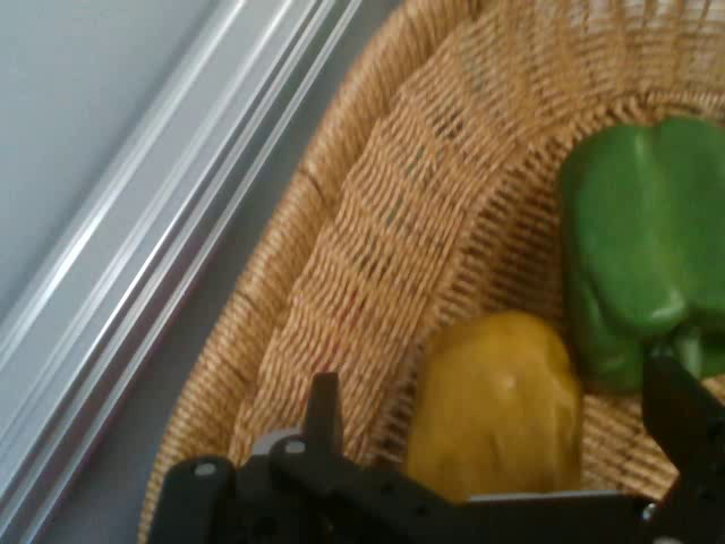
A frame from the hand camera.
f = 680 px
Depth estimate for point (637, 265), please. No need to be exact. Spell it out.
Two hundred four millimetres.
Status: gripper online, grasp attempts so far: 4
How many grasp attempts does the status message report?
4 attempts
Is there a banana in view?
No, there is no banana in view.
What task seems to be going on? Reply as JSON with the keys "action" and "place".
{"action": "picking up or placing produce", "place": "basket"}
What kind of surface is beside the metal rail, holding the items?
A woven wicker surface
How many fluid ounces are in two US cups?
16 fluid ounces
